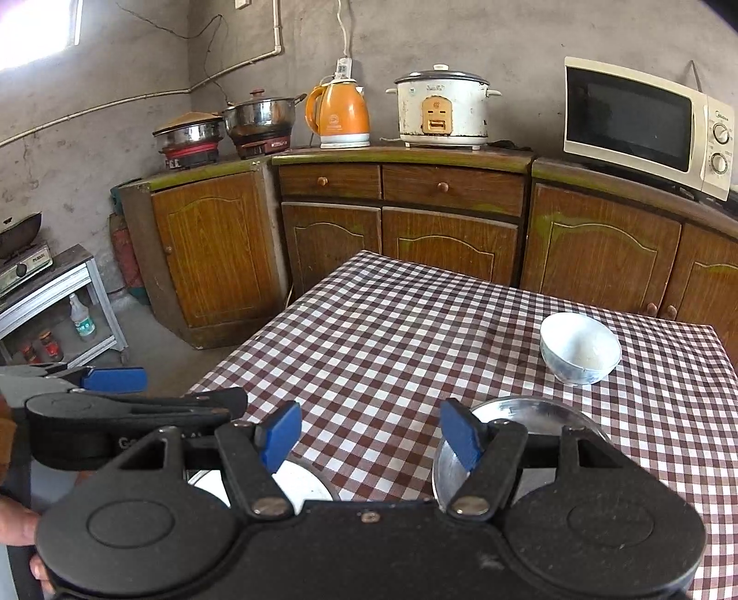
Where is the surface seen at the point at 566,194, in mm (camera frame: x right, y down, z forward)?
(428, -281, 625)

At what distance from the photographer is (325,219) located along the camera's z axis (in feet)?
3.297

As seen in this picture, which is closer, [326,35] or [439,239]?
[439,239]

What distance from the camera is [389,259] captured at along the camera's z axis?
80.2cm

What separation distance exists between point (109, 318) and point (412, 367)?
1260mm

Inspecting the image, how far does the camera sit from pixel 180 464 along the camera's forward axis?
67 millimetres

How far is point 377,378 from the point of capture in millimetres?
475

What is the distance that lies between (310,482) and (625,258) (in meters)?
0.764

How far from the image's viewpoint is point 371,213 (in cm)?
91.6

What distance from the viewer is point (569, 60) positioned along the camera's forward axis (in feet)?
1.648

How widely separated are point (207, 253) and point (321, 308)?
69.4 centimetres

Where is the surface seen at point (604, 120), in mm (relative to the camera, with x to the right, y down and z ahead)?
(533, -459, 542)

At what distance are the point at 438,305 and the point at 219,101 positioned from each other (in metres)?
1.829

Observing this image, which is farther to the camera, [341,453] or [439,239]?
[439,239]

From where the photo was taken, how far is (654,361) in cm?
44.0

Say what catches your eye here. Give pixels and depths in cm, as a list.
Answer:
- bowl (579, 353): 45.6 cm
- steel dish (531, 416): 36.9 cm
- white plate (300, 483): 29.5 cm

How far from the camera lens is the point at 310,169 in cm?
94.4

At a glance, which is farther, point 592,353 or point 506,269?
point 506,269
